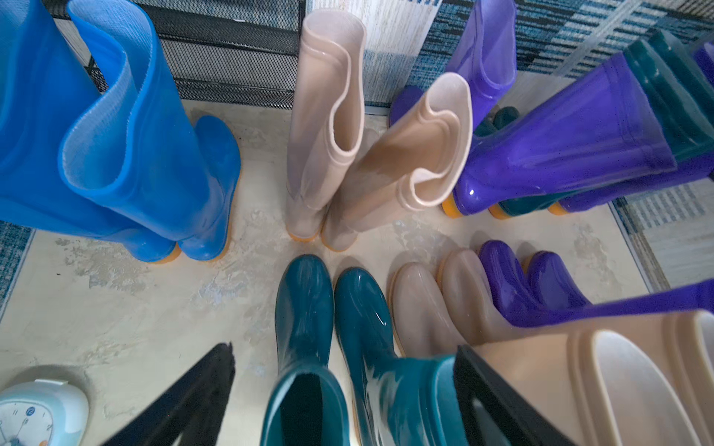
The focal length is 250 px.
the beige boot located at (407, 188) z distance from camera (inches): 7.3
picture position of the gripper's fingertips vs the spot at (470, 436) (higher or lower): higher
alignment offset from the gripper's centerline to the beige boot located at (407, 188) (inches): right: 1.8, up: 0.9
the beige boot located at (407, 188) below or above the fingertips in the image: above
